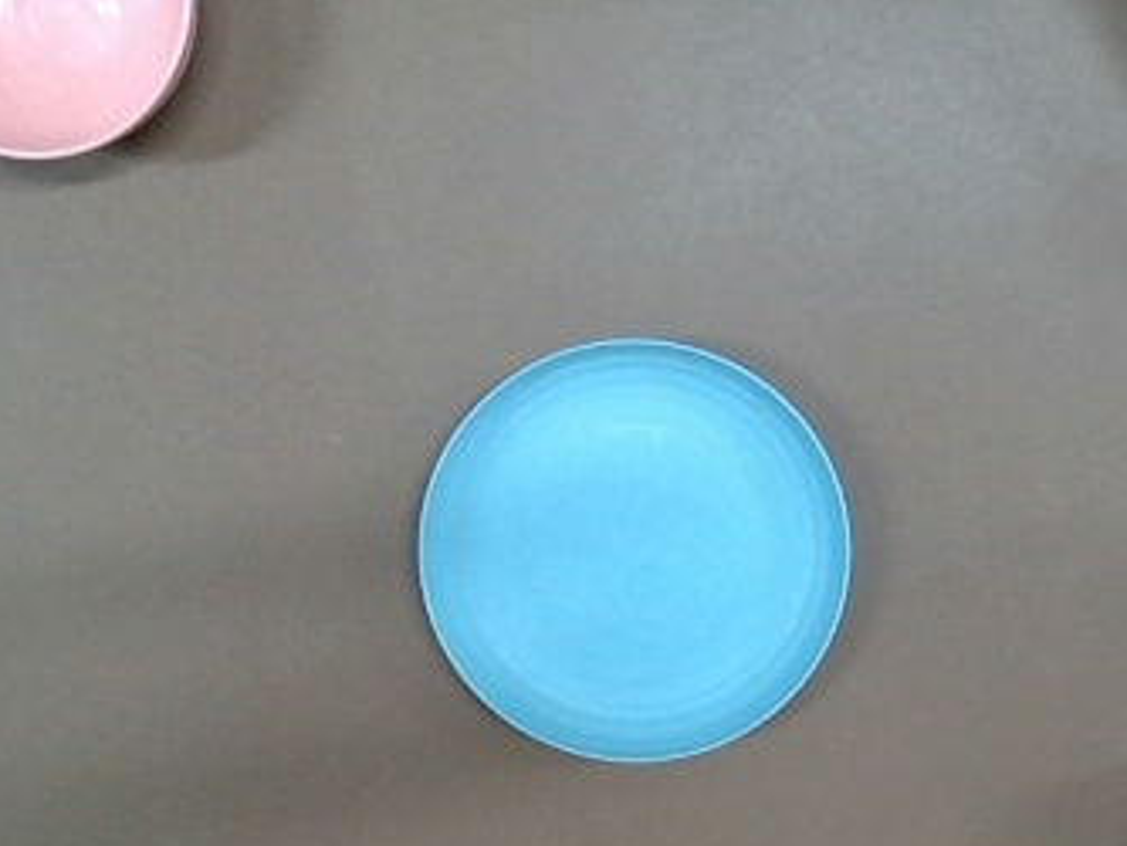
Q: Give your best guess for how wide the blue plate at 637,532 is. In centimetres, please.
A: Roughly 19.9 cm.
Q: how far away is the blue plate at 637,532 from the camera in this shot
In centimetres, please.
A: Roughly 62.1 cm.
